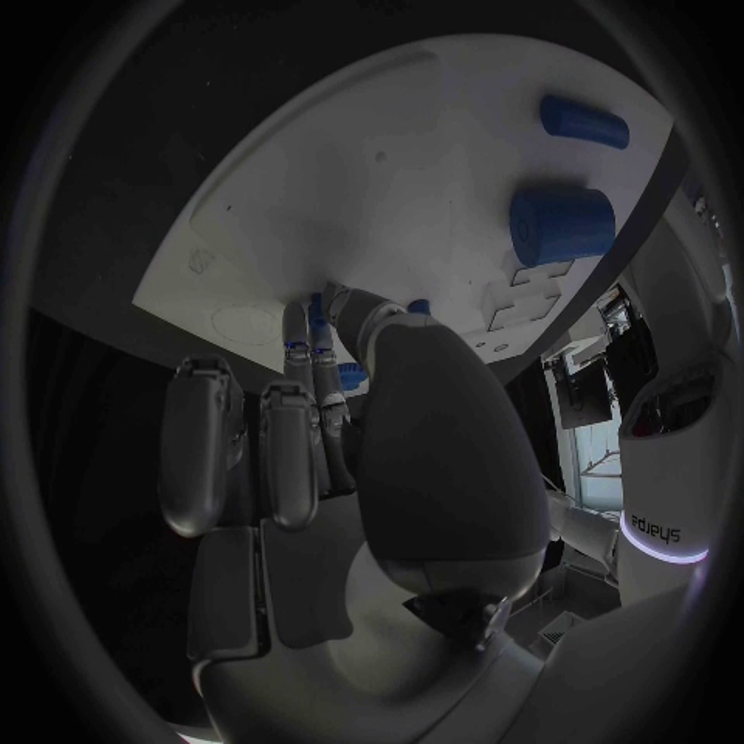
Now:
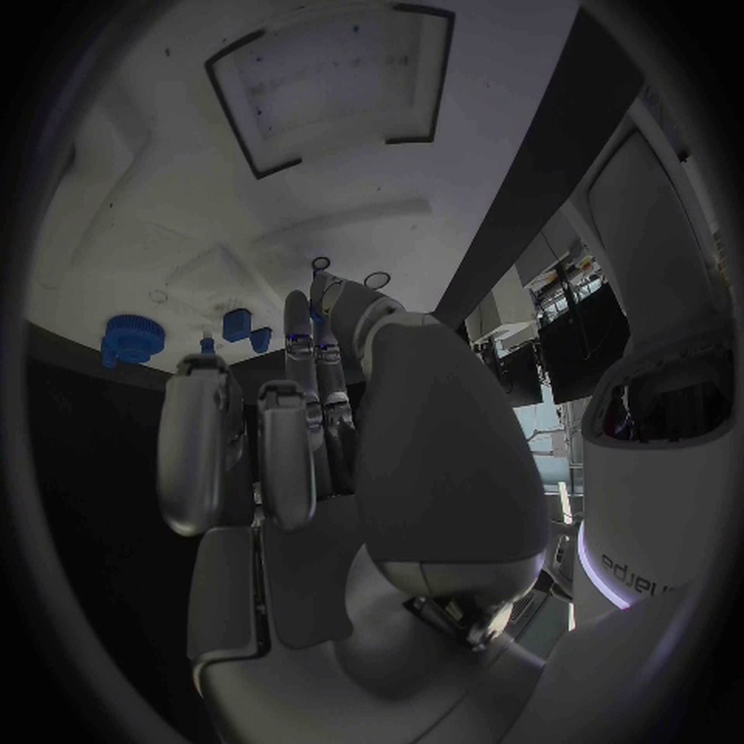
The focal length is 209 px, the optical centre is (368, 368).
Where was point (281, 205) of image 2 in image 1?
[476, 324]
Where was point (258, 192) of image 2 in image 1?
[470, 321]
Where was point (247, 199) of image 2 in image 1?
[465, 323]
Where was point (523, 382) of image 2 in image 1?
[593, 398]
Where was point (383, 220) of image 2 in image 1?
[514, 327]
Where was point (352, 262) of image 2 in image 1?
[494, 341]
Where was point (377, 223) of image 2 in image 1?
[511, 328]
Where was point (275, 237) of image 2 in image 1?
[467, 334]
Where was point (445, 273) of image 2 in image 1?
[535, 336]
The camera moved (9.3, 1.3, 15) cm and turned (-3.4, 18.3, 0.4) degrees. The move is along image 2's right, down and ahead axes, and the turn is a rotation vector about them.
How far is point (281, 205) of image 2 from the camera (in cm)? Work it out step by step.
Same point in image 1: (476, 324)
Lens distortion: too large to triangulate
Estimated depth ≈ 9.0 cm
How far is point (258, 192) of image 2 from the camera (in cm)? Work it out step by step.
Same point in image 1: (470, 321)
Lens distortion: too large to triangulate
Estimated depth ≈ 7.9 cm
